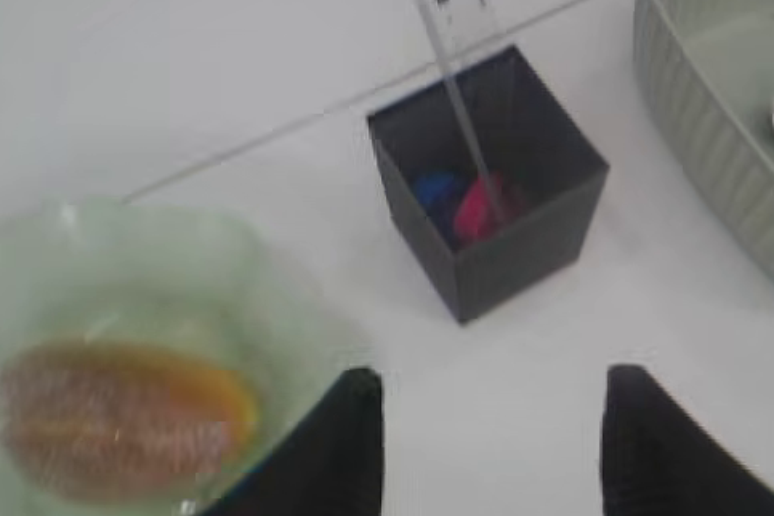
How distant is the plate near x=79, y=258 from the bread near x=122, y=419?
That's roughly 9.3cm.
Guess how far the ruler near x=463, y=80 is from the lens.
It's 32.7cm away.
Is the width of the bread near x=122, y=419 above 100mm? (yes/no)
No.
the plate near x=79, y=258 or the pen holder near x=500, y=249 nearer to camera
The pen holder is in front.
